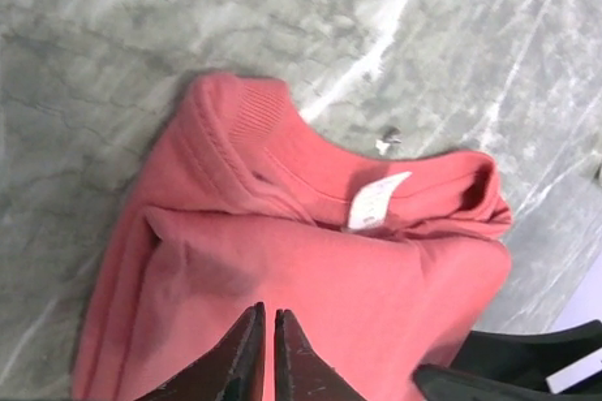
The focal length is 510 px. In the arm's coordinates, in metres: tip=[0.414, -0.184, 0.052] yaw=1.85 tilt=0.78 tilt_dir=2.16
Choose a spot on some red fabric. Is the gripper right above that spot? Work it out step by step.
Red fabric: pixel (235, 215)
Where the gripper would land: (224, 282)
Offset right in the image: about 0.011 m
Offset up in the image: about 0.017 m
Image right, in the arm's axes = (cos(yaw), sin(yaw)) = (cos(1.85), sin(1.85)) = (-0.276, 0.961)
Image up, in the arm's axes = (-sin(yaw), cos(yaw)) = (-0.961, -0.276)
Move = offset right * image right + offset up * image up = 0.011 * (-0.276, 0.961) + 0.017 * (-0.961, -0.276) = (-0.019, 0.006) m
Target = tip + move = (0.414, -0.184) + (-0.019, 0.006) = (0.395, -0.178) m
Distance to move = sqrt((-0.019)^2 + 0.006^2) = 0.01992 m
Lined up (within 0.02 m)? 0.01992 < 0.02, so yes
